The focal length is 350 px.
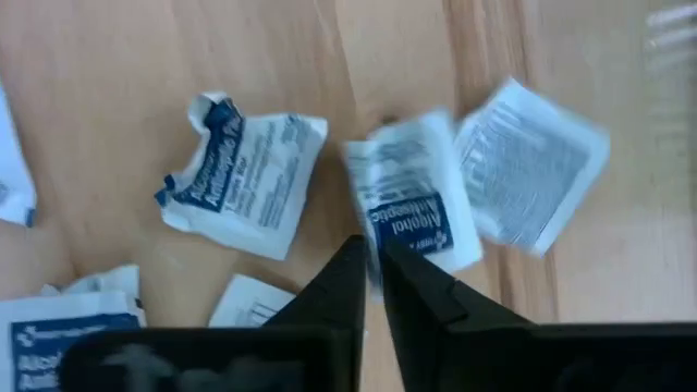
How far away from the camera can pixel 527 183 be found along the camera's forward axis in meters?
0.115

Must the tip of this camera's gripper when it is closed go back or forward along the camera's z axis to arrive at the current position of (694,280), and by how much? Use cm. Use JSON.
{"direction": "forward", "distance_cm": 2.4}

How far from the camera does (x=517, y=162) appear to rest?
0.371 ft

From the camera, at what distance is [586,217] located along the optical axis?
122mm

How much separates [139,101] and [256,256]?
0.182ft

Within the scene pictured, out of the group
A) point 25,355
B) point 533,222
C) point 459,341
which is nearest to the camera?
point 459,341

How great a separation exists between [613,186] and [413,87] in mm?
79

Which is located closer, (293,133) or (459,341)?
(459,341)

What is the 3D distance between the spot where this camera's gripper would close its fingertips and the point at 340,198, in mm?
21

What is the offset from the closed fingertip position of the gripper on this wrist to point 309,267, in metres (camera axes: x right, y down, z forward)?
(-0.022, 0.006, 0.005)

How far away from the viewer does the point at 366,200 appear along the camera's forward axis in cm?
10.4

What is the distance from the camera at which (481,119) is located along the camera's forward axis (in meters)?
0.109

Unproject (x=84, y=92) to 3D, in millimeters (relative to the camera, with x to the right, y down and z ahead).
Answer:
(-72, -27, 96)

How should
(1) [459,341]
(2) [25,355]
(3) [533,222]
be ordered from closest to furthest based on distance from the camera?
(1) [459,341] < (2) [25,355] < (3) [533,222]

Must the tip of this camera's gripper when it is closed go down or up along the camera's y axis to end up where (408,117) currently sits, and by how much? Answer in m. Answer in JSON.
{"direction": "up", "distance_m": 0.041}

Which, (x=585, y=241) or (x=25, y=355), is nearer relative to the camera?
(x=25, y=355)

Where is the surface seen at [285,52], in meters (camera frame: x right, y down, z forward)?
(-0.017, -0.039, 0.100)

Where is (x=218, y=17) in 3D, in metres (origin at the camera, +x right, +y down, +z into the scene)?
(-0.035, -0.047, 0.096)

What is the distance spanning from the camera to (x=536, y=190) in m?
0.116

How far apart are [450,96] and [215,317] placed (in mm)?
99

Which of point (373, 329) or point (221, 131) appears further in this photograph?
point (373, 329)

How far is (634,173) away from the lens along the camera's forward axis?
0.121m

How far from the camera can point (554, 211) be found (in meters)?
0.118

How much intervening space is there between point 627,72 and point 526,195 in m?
0.051

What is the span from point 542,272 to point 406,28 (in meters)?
0.095

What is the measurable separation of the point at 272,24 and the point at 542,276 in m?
0.121

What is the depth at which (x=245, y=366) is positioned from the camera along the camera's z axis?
3.5cm
